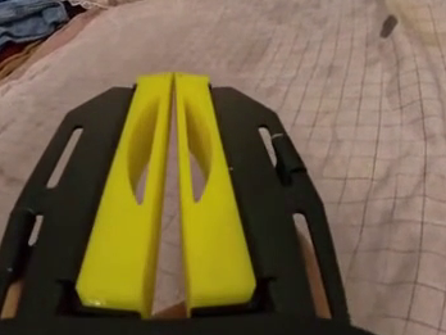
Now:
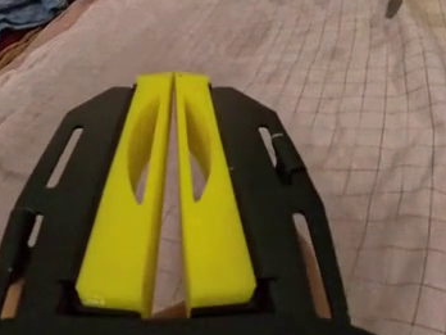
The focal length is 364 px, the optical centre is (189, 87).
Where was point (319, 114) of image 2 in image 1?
[316, 127]
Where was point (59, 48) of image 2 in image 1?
[61, 60]
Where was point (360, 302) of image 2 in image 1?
[358, 301]
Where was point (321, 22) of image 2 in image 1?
[318, 40]
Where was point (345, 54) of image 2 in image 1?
[341, 71]
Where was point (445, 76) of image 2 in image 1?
[437, 91]
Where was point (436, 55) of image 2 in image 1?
[429, 72]
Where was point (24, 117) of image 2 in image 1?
[26, 126]
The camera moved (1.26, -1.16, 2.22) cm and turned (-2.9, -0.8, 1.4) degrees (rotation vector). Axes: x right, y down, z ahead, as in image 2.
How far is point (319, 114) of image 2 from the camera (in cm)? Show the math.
Match in image 1: (316, 127)
Lens distortion: too large to triangulate
Depth ~ 51.6 cm
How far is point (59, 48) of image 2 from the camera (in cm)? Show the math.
Match in image 1: (61, 60)
Lens distortion: too large to triangulate
Depth ~ 124.5 cm
